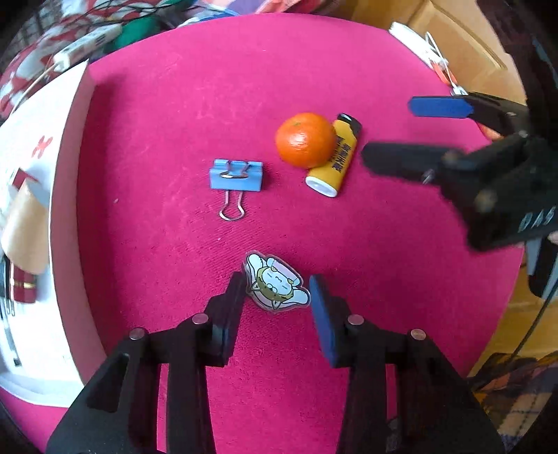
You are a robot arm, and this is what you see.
3D distance between the point at <336, 89> and the red cloth at <174, 105>: 153 mm
farther from lens, the point at <162, 352> or the flat cat charm at <277, 285>: the flat cat charm at <277, 285>
sensor-to-point at <336, 89> distance: 177 mm
